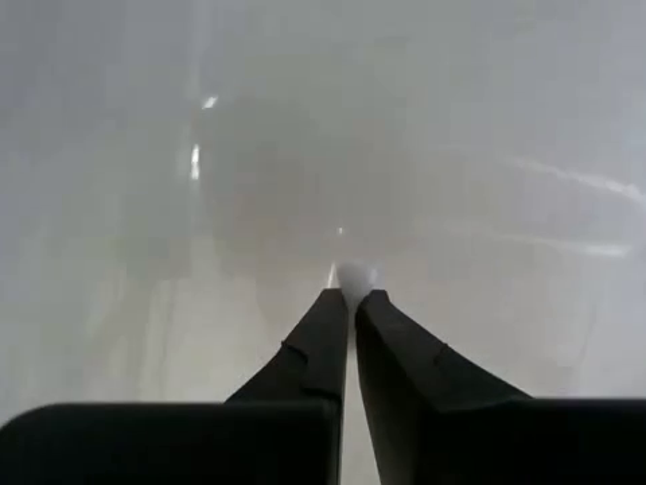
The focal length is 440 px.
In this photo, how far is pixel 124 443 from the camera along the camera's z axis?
3.6cm

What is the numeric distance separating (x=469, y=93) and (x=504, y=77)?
0.01 meters

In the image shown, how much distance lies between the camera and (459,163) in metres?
0.16

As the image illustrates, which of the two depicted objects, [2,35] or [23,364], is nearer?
[2,35]

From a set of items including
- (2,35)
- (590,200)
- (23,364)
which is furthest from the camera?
(590,200)

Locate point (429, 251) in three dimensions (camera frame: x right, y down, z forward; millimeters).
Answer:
(41, 3, 168)

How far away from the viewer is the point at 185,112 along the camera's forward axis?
145 millimetres

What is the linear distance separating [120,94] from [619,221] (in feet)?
0.64

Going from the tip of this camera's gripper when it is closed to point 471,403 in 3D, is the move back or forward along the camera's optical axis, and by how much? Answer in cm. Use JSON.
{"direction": "back", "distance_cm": 5.1}

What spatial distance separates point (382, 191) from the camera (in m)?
0.16

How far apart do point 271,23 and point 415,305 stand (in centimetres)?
11.3

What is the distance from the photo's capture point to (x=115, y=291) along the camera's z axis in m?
0.15

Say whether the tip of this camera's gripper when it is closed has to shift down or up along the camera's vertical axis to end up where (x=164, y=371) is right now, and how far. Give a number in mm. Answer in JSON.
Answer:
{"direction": "down", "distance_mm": 29}

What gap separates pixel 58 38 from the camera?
0.443 feet

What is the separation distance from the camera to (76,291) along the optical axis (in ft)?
0.50

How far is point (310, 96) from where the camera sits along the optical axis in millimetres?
150

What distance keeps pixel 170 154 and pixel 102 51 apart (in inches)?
1.46

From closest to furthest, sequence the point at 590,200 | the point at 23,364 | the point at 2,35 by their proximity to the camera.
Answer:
the point at 2,35 < the point at 23,364 < the point at 590,200

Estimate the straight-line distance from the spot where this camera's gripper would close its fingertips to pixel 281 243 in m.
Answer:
0.06

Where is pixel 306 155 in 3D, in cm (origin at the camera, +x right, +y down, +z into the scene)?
(-0.6, -3.0, 15.4)

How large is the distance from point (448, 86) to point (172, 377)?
0.481ft

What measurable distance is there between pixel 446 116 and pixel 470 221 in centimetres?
4.0

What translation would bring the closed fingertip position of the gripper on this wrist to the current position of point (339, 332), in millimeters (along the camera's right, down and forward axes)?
(-6, -2, -27)

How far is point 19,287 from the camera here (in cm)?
14.8

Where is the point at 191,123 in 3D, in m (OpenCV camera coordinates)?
(-0.044, -0.040, 0.146)

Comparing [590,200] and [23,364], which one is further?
[590,200]
